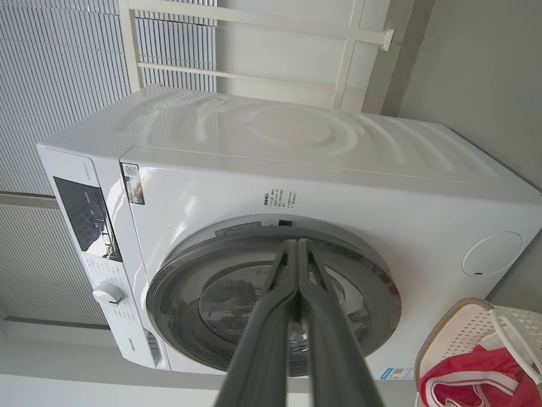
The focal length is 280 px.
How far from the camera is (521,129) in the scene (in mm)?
498

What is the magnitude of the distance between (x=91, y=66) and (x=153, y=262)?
104.4cm

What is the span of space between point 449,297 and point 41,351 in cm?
261.1

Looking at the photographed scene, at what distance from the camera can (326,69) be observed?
1.09m

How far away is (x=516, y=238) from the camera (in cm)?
43.3

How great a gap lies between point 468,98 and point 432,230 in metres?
0.45

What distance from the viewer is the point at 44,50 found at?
109.0cm

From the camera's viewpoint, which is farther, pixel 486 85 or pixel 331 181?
pixel 486 85

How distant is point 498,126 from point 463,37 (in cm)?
30.7

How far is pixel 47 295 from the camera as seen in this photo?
1932 millimetres

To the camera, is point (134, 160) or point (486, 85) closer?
point (134, 160)

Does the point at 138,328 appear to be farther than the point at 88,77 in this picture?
No

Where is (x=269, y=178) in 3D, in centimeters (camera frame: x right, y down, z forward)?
(-0.4, -3.4, 38.8)

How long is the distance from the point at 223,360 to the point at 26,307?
2.20m

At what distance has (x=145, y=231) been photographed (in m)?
0.45

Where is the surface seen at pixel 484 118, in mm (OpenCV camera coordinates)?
(488, -194, 603)

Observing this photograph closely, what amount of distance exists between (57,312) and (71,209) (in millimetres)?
2141

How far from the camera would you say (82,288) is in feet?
6.13

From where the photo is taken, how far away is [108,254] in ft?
1.64

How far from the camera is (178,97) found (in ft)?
2.05

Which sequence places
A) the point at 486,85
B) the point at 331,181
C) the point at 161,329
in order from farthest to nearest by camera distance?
1. the point at 486,85
2. the point at 161,329
3. the point at 331,181

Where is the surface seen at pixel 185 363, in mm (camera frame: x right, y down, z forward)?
(-207, 383, 672)

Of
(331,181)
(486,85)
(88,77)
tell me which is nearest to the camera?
(331,181)
